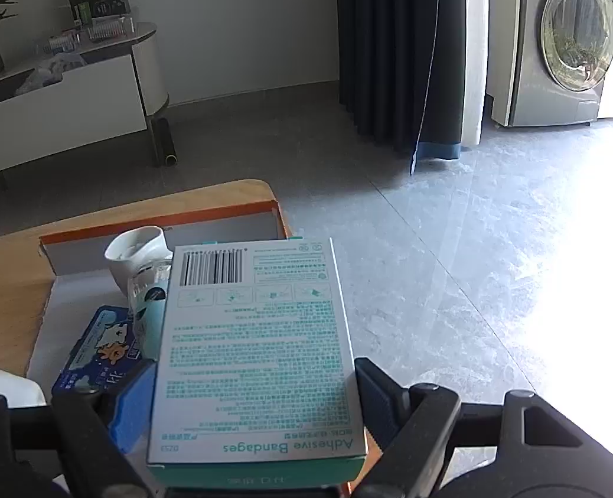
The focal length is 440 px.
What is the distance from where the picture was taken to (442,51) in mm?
1061

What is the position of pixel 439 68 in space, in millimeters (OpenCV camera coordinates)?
(372, -486, 1092)

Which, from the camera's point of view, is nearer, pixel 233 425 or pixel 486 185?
pixel 233 425

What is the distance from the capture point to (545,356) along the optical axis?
747 mm

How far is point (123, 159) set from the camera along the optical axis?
1.424 metres

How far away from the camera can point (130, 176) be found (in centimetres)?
131.9

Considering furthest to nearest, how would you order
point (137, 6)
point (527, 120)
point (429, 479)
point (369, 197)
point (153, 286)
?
point (527, 120)
point (137, 6)
point (369, 197)
point (153, 286)
point (429, 479)

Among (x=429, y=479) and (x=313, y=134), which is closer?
(x=429, y=479)

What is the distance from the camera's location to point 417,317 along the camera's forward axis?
2.752 feet

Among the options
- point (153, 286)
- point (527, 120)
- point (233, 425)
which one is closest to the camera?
point (233, 425)

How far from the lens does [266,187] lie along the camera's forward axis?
1.623 ft

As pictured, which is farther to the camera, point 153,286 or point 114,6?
point 114,6

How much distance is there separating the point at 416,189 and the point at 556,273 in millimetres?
455

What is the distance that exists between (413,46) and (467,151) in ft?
1.414

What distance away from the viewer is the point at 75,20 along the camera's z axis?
1.210 metres

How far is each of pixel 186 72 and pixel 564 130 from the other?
1.539m

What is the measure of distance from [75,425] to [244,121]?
5.363 feet

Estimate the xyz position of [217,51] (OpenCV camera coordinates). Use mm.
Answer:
(-321, -752, 1524)

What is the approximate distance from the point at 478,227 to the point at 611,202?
1.883ft

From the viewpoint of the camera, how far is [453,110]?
1.169m

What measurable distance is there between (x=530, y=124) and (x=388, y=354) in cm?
125.0

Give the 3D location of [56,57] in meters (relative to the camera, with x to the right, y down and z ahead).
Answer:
(-0.692, -0.558, 1.018)

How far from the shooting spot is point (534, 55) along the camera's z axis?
134.3cm
